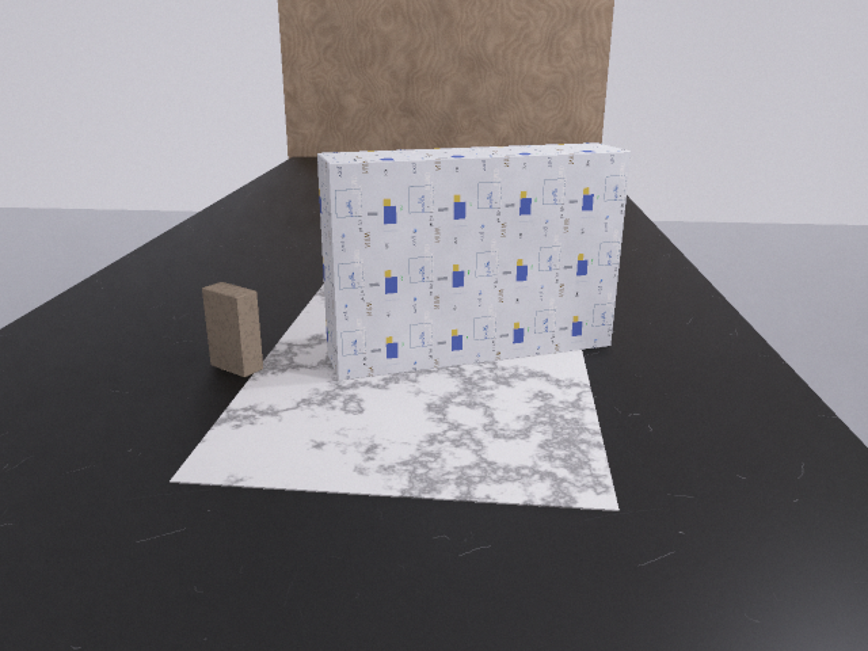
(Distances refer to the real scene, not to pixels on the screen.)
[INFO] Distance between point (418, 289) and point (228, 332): 16.0 centimeters
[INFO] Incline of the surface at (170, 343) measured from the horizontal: 0°
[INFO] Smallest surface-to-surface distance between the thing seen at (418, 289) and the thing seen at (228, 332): 5.7 centimeters
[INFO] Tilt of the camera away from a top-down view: 69°
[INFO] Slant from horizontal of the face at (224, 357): 90°
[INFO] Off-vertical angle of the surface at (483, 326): 0°
